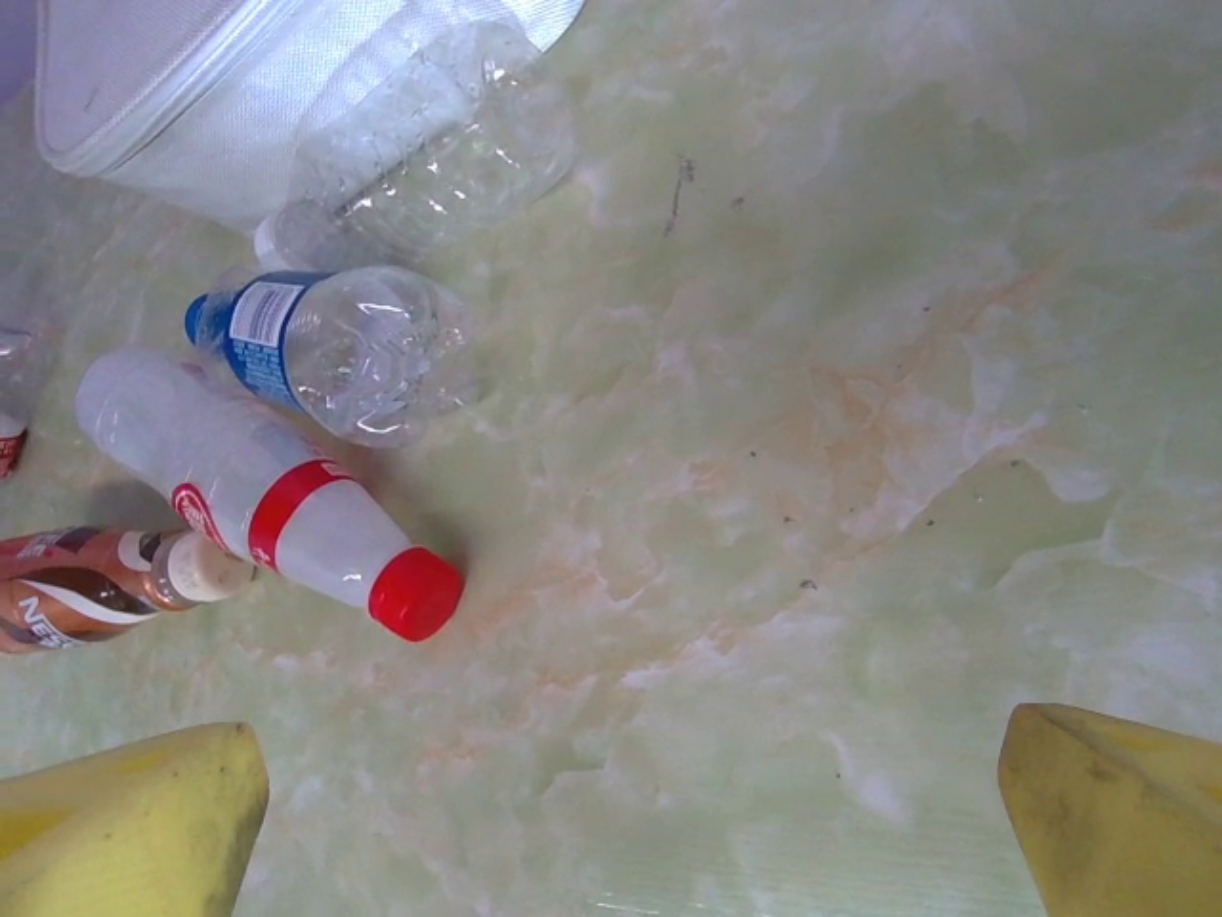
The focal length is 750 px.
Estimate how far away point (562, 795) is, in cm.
24.3
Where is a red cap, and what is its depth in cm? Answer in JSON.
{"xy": [417, 595], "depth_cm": 25.6}
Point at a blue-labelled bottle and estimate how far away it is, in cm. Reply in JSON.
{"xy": [342, 342], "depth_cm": 25.0}
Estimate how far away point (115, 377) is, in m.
0.321
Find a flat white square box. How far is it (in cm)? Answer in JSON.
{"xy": [230, 77], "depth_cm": 26.0}
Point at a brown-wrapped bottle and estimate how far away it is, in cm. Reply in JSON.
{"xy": [77, 589], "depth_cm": 33.0}
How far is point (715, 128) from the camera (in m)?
0.246
